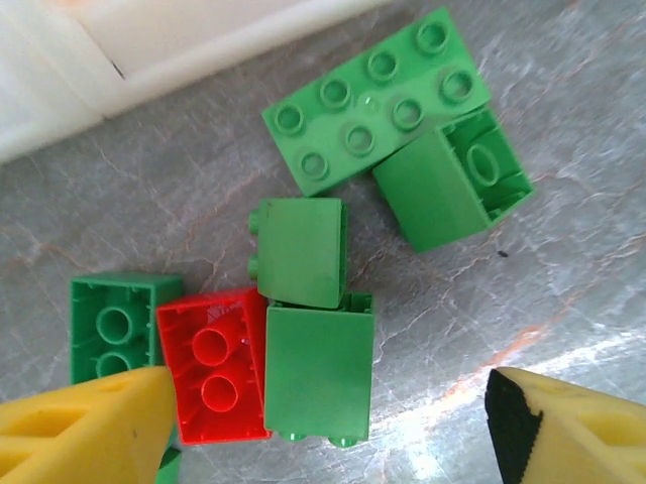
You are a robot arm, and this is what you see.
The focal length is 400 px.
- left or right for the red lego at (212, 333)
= left
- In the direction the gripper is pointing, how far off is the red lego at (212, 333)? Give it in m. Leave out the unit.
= 0.040
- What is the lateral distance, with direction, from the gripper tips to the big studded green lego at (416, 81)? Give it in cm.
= 2.7 to the right
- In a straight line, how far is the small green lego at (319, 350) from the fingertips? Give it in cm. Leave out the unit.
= 2.3
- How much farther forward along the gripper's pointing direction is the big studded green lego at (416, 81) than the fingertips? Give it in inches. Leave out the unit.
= 2.3
